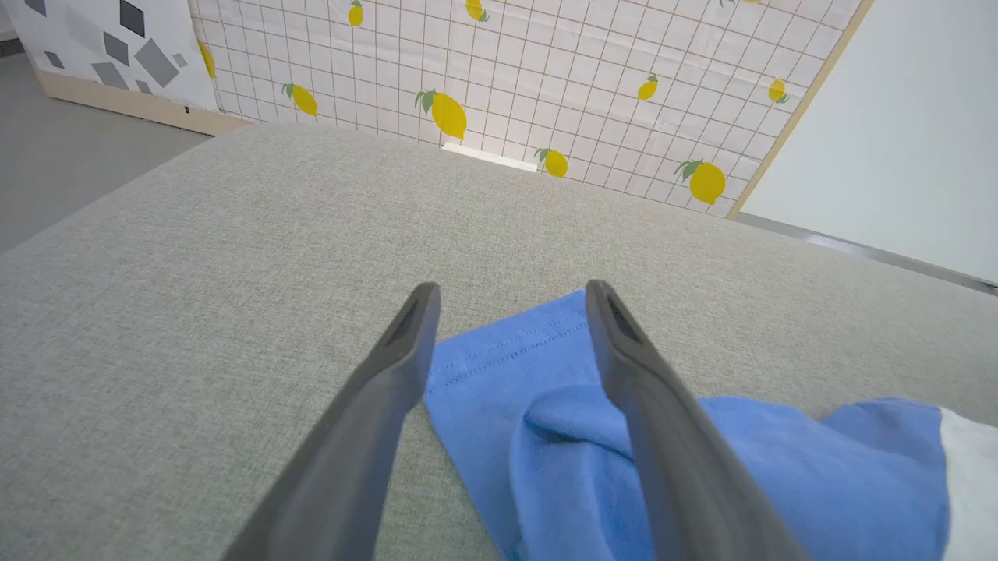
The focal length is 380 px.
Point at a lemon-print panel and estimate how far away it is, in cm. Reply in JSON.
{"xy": [507, 77], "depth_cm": 78.6}
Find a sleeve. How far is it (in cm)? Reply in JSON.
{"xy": [560, 467], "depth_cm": 14.4}
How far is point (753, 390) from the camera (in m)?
0.202
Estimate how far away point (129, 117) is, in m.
0.997
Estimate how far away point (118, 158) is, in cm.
88.3
